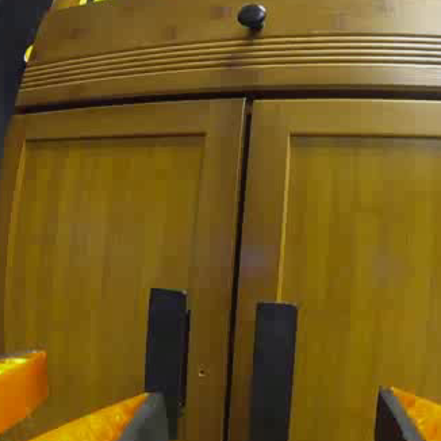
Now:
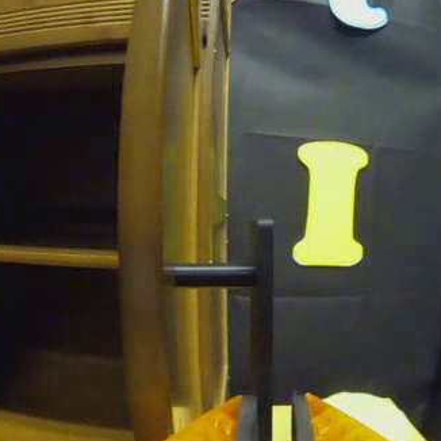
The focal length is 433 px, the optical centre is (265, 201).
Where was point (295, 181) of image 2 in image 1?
out of view
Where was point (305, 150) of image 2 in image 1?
out of view
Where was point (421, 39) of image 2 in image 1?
out of view
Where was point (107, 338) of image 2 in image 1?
hidden
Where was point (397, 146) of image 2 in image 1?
out of view
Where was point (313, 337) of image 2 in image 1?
out of view
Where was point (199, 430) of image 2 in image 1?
moved
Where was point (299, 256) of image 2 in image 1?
out of view
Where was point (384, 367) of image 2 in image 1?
out of view
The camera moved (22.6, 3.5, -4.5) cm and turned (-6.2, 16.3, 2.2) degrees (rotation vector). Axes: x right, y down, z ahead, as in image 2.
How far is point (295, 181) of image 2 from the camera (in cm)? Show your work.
Match in image 1: out of view, so can't triangulate
Depth: about 100.3 cm
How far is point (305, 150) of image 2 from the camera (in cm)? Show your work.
Match in image 1: out of view, so can't triangulate
Depth: about 100.6 cm
